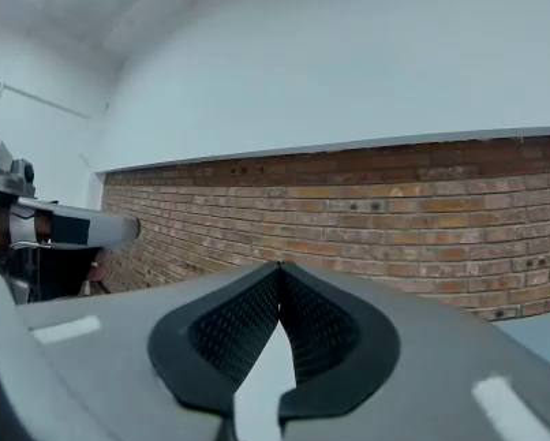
**Question:** Which one is more distant from the lens: the surface at x=374, y=182 or the surface at x=217, y=169?
(A) the surface at x=217, y=169
(B) the surface at x=374, y=182
**Answer:** (A) the surface at x=217, y=169

**Question:** The surface at x=380, y=56 — depth?
(A) 54 centimetres
(B) 83 centimetres
**Answer:** (A) 54 centimetres

**Question:** Please give distance of the surface at x=415, y=286 from the surface at x=217, y=169.
(A) 497 centimetres
(B) 1064 centimetres
(C) 233 centimetres
(D) 109 centimetres
**Answer:** (D) 109 centimetres

